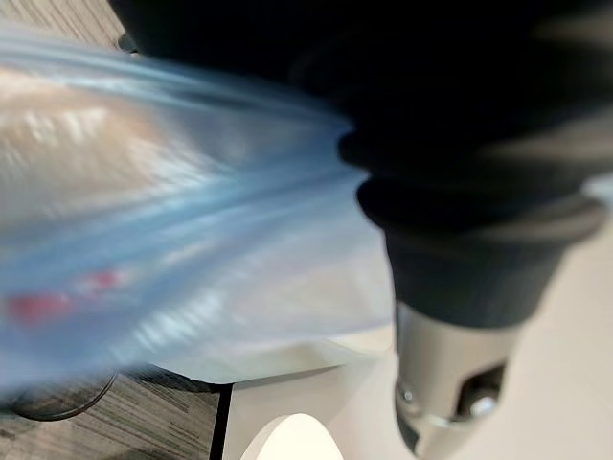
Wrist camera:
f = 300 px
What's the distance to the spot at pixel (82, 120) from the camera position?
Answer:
12.3 centimeters.
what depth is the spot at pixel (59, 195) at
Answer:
12.4 centimeters.
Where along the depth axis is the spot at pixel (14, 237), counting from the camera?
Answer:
12.7 centimeters.
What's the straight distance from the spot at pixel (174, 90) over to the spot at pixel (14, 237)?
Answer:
9.8 centimeters.
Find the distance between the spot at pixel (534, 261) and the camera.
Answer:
6.7 centimeters.
